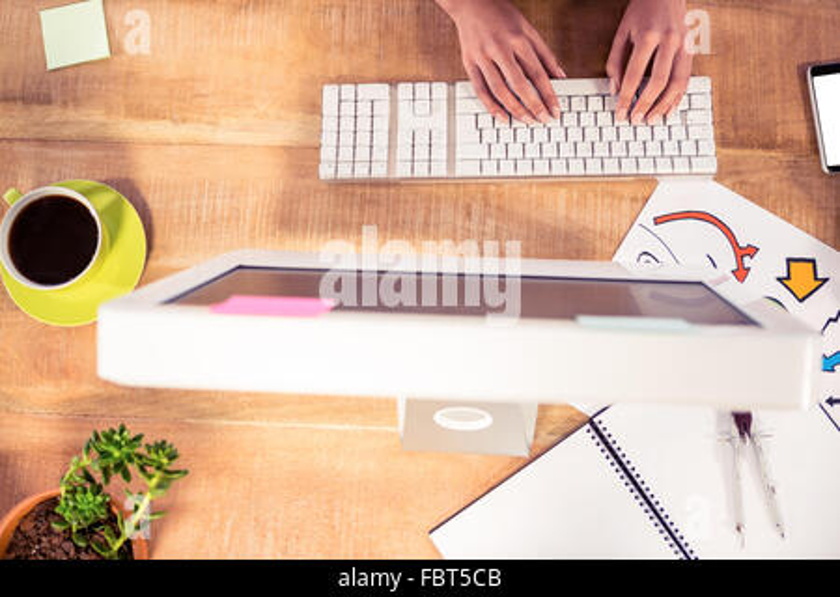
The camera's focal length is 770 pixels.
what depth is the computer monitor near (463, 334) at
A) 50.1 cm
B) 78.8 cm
A) 50.1 cm
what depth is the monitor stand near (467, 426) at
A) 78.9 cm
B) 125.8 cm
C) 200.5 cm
A) 78.9 cm
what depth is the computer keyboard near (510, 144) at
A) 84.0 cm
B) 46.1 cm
A) 84.0 cm
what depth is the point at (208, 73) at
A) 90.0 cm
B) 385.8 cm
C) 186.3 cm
A) 90.0 cm
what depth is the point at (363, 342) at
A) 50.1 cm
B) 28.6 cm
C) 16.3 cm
A) 50.1 cm
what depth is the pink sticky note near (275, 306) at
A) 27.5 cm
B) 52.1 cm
B) 52.1 cm
